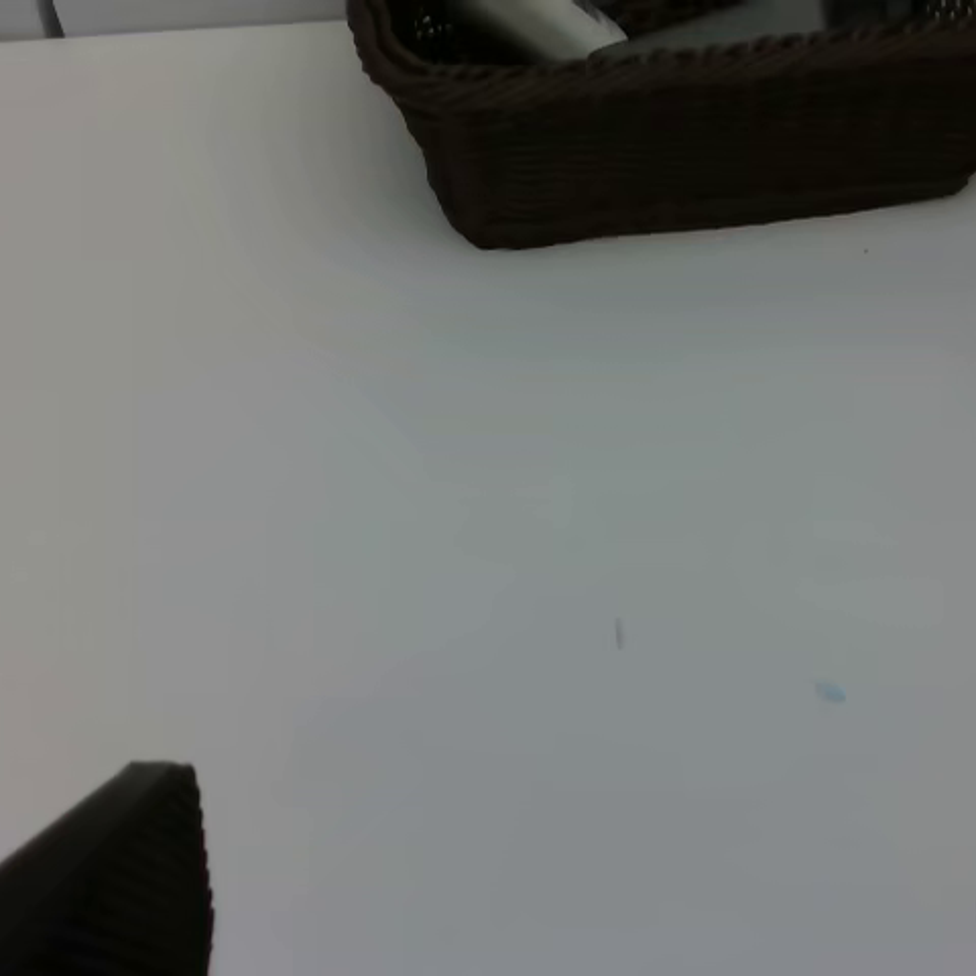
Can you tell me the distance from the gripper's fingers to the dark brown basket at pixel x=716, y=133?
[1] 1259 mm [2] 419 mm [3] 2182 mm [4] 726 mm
2

